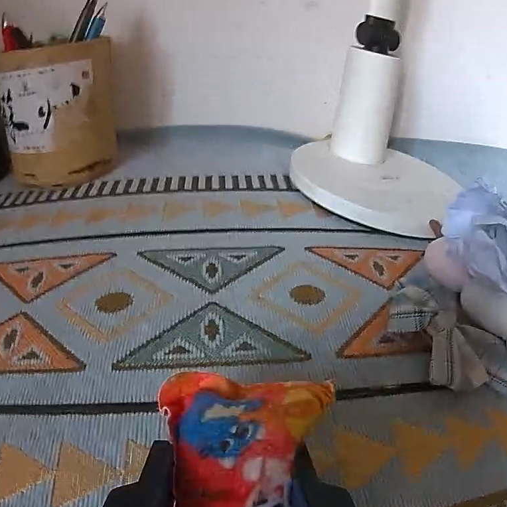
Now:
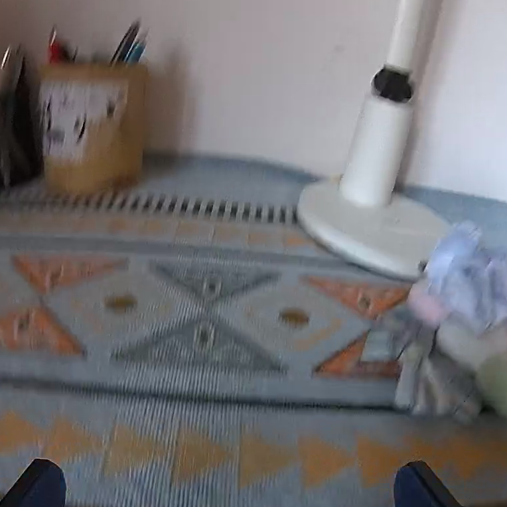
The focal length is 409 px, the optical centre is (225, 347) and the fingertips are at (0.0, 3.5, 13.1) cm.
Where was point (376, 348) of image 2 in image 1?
[402, 320]
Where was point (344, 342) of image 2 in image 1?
[365, 317]
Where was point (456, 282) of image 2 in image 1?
[479, 242]
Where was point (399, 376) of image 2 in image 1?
[430, 349]
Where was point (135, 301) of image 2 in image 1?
[129, 299]
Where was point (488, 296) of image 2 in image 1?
out of view
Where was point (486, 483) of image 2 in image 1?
out of view
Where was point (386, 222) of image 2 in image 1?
[384, 181]
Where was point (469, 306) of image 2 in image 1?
[495, 268]
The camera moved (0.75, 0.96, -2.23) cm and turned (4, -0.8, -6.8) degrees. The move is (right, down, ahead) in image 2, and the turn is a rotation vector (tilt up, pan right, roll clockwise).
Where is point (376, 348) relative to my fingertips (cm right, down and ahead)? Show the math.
Same point in image 1: (402, 320)
Lens distortion: too large to triangulate
Estimated depth: about 21.2 cm
Right of the camera: about 8.2 cm
Down from the camera: about 0.0 cm
From the fingertips = (right, down, depth) - fingertips = (8.2, 0.0, 21.2) - (0.0, 3.5, 13.1) = (8.2, -3.5, 8.1) cm
Is that point where the fingertips would close? no
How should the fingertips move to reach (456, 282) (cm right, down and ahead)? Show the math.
Same point in image 1: (479, 242)
Lens distortion: too large to triangulate
Estimated depth: about 18.1 cm
Right of the camera: about 11.7 cm
Down from the camera: about -3.3 cm
From the fingertips = (right, down, depth) - fingertips = (11.7, -3.3, 18.1) - (0.0, 3.5, 13.1) = (11.7, -6.8, 5.0) cm
Is that point where the fingertips would close? no
